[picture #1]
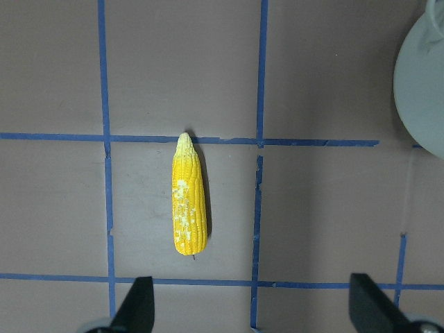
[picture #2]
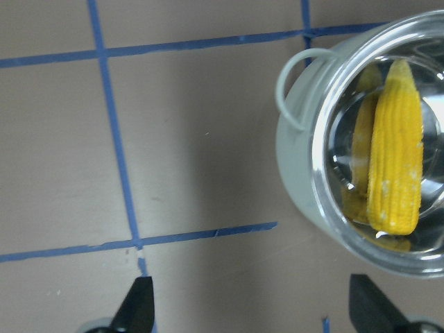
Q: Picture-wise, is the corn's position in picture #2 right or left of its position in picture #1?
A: right
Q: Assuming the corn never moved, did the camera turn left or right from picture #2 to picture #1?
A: right
